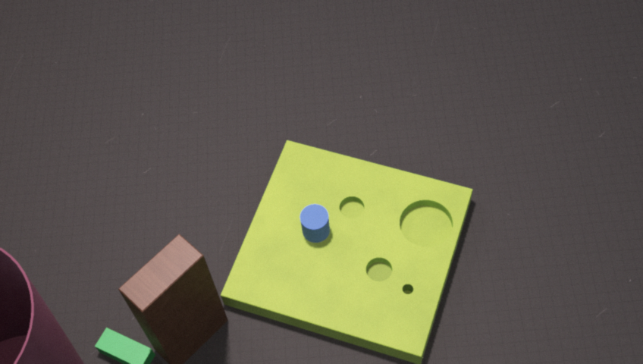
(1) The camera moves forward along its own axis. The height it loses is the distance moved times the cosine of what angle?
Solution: around 31 deg
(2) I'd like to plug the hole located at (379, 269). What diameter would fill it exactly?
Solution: around 2.4 centimetres
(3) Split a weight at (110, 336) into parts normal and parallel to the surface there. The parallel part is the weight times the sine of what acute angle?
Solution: around 0 deg
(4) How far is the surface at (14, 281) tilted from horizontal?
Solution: around 88 deg
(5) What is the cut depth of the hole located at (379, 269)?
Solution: around 1.0 centimetres
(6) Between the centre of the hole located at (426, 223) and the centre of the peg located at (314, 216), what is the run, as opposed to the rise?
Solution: around 10.0 centimetres
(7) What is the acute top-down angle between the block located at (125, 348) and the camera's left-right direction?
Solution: around 26 deg
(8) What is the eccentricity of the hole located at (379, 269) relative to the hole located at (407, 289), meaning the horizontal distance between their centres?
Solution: around 3.1 centimetres
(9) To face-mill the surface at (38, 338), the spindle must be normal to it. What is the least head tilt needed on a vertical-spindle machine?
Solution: around 88 deg
